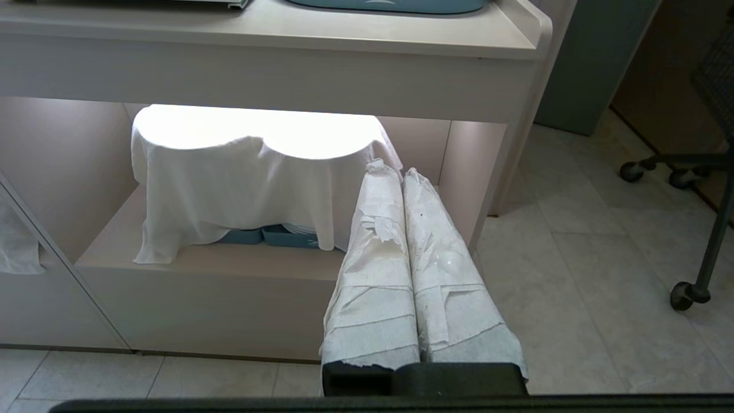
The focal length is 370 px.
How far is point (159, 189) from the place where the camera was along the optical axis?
2.544 ft

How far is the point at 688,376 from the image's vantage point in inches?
44.15

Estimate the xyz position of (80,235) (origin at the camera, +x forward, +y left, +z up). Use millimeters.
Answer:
(825, 646, -64)

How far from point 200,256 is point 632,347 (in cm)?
131.1

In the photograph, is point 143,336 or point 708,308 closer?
point 143,336

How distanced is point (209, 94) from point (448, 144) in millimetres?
615

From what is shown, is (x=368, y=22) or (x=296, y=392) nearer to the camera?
(x=368, y=22)

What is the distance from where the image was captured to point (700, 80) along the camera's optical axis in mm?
1447

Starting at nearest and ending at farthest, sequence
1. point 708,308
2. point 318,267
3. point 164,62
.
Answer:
point 164,62, point 318,267, point 708,308

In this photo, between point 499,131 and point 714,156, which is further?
point 714,156

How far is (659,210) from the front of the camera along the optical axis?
163.3cm

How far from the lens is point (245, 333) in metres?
0.98

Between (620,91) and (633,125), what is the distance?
24.7cm

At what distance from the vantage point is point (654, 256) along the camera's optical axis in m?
1.44

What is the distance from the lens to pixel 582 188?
1.71 meters

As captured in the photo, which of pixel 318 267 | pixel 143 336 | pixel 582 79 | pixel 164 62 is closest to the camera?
pixel 164 62

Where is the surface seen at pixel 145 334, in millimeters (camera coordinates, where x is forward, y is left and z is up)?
(1001, 607, -347)

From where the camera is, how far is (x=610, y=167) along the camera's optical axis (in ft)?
6.02

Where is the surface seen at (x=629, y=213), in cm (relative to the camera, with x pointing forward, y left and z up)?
(161.1, -114.2, -2.7)

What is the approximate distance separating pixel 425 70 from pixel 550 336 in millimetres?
1035

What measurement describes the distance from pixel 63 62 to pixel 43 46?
0.02 m

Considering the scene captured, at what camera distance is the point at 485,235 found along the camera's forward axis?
147.0cm

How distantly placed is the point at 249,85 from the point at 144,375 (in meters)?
0.96
